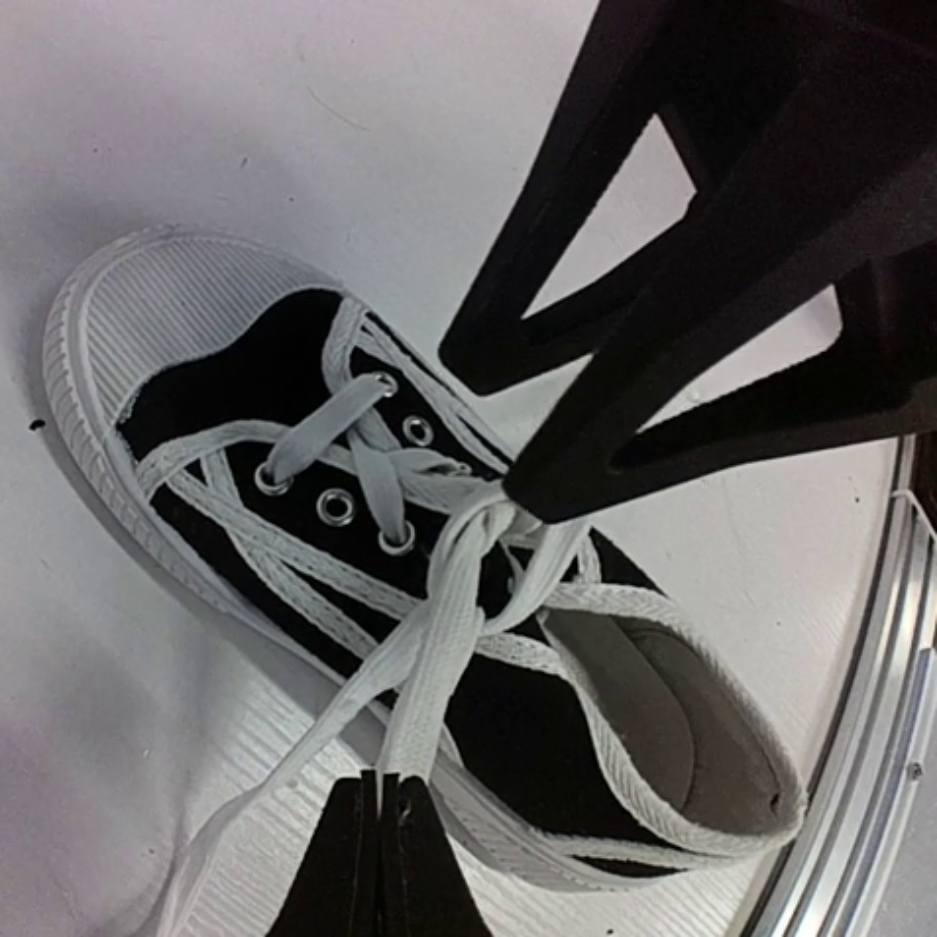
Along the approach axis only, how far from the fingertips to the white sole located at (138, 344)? 88 millimeters
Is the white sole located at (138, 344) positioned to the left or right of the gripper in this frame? left
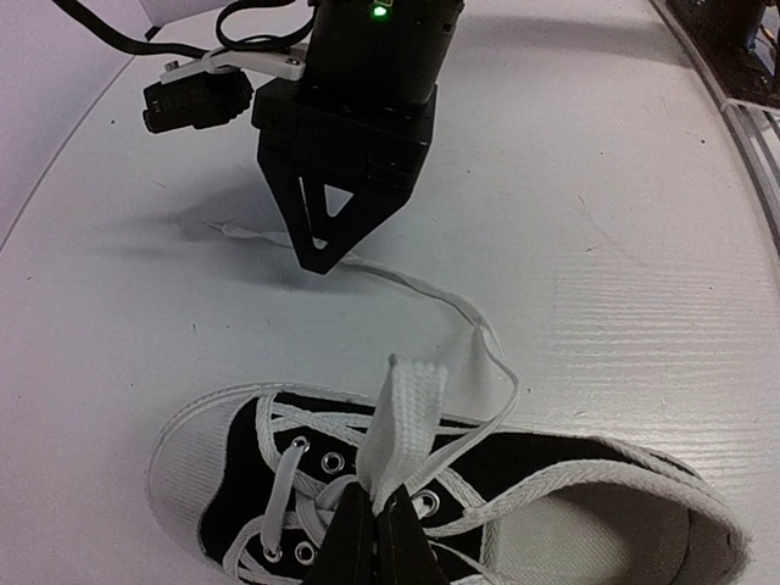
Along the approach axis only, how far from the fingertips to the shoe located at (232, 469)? 42 millimeters
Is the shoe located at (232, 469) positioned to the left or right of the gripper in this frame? left
